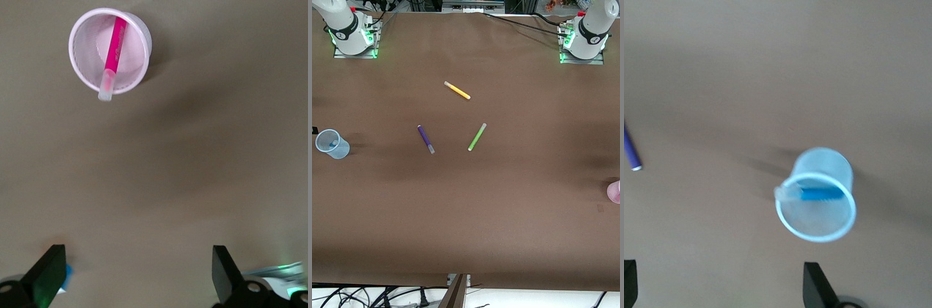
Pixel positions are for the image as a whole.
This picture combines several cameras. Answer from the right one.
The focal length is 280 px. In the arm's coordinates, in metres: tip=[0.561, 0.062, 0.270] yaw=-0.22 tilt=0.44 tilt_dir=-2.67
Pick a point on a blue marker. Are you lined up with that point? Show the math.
Blue marker: pixel (822, 192)
Spot straight below the gripper: (797, 137)
Gap right in the image: about 0.043 m
Gap up in the image: about -0.054 m
Image right, in the arm's axes = (cos(yaw), sin(yaw)) = (cos(-0.22), sin(-0.22)) = (0.976, -0.218)
Image up, in the arm's axes = (-sin(yaw), cos(yaw)) = (0.218, 0.976)
Move = gap right * image right + gap up * image up = 0.043 * (0.976, -0.218) + (-0.054) * (0.218, 0.976) = (0.030, -0.062) m
Target = tip + move = (0.561, 0.062) + (0.030, -0.062) = (0.591, 0.000) m
Distance to move = sqrt(0.030^2 + (-0.062)^2) = 0.069 m
Lined up (within 0.02 m)? 0.069 >= 0.02, so no
